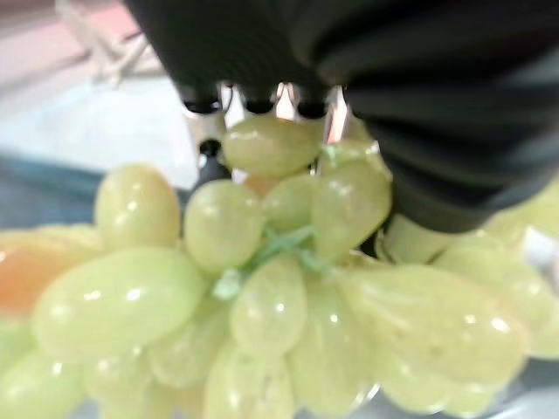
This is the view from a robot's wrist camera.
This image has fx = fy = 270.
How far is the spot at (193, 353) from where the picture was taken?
Roughly 8.4cm.

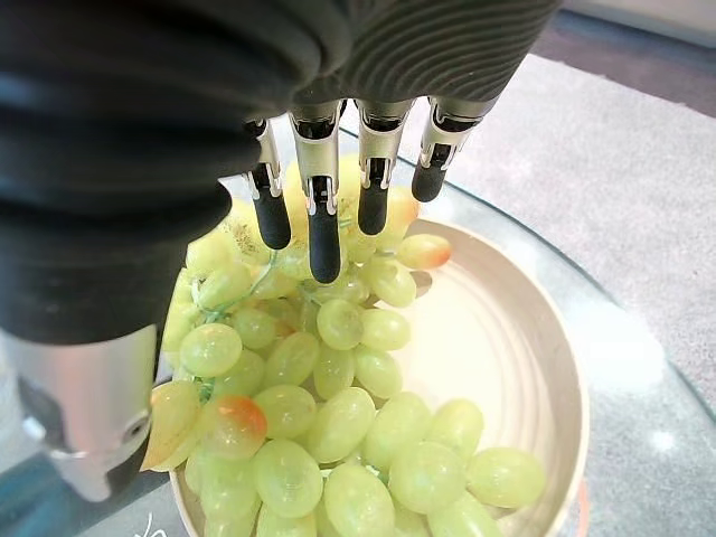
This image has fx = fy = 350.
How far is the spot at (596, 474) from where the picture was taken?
Roughly 17.6cm.

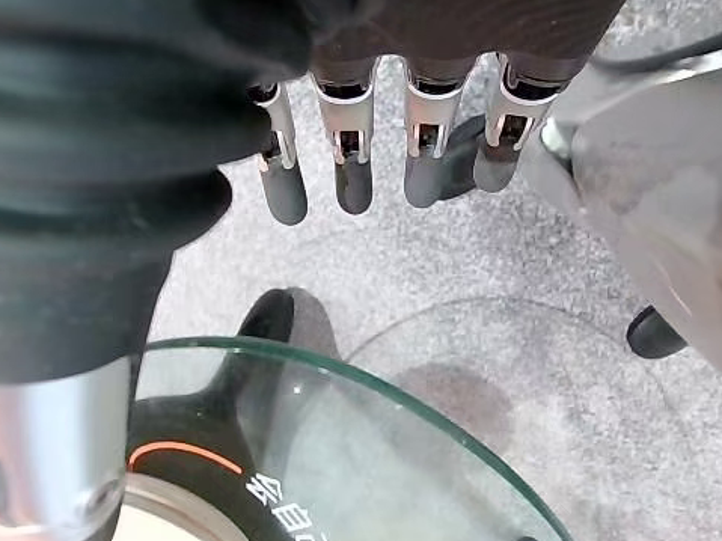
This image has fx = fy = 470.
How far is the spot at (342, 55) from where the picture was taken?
Roughly 9.4cm.

